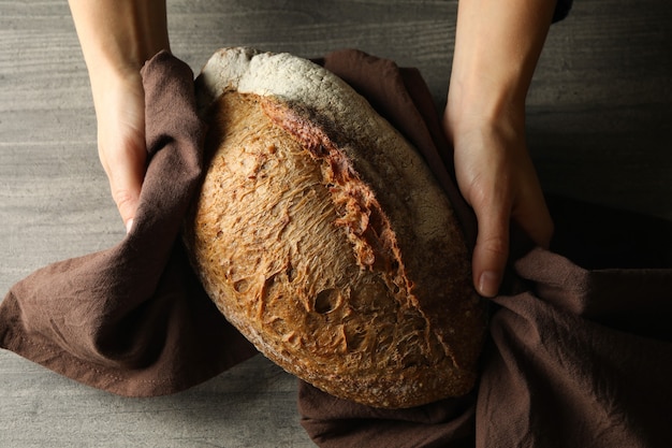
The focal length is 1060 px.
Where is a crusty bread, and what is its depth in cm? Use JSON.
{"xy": [330, 235], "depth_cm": 68.7}
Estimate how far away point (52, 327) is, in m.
0.767
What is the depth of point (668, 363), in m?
0.699
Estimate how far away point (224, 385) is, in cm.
83.3
